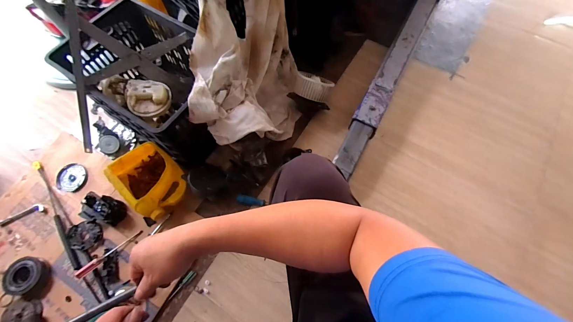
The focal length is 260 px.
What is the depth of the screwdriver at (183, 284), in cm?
76.7
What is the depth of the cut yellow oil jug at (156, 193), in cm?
84.6
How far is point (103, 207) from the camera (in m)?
0.801
